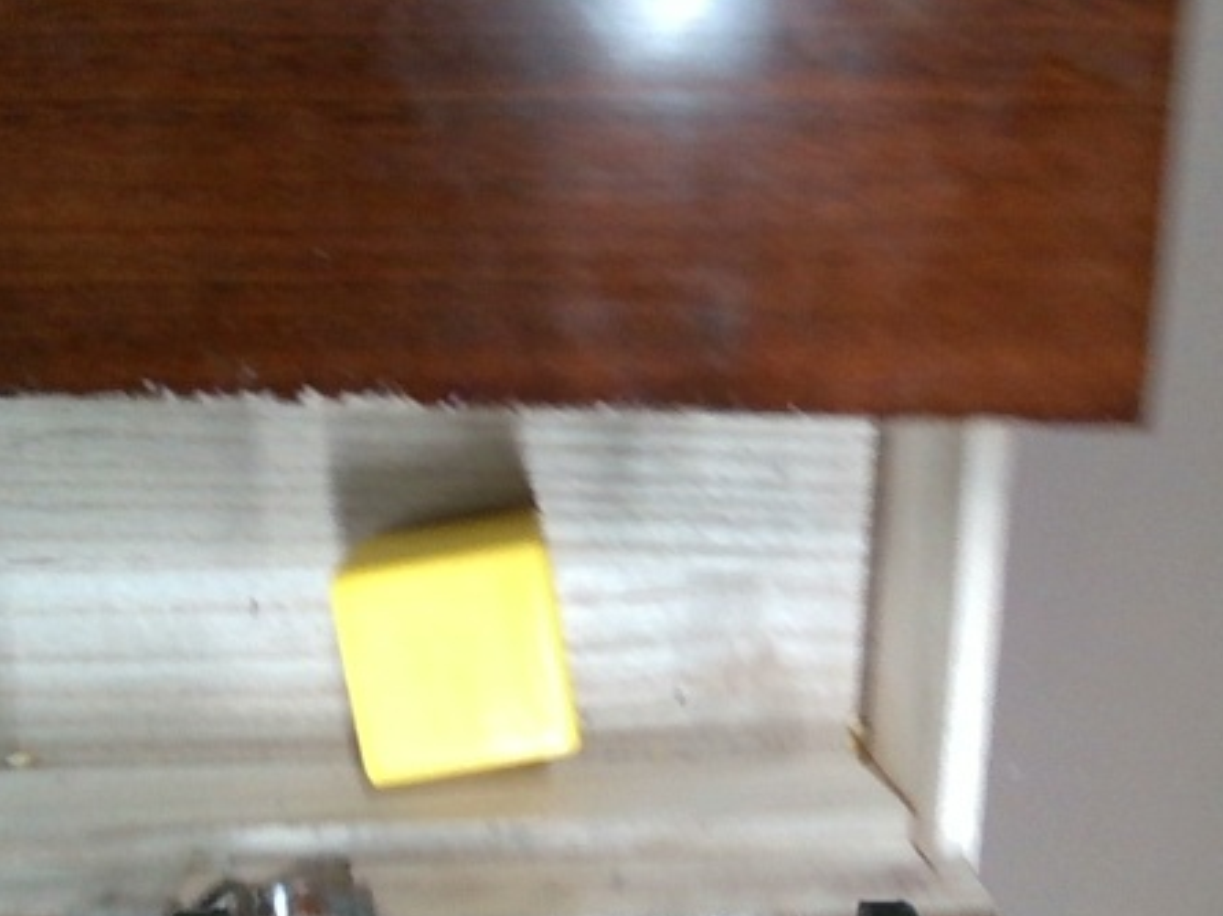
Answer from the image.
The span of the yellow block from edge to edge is 0.05 m.
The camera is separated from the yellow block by 0.26 m.
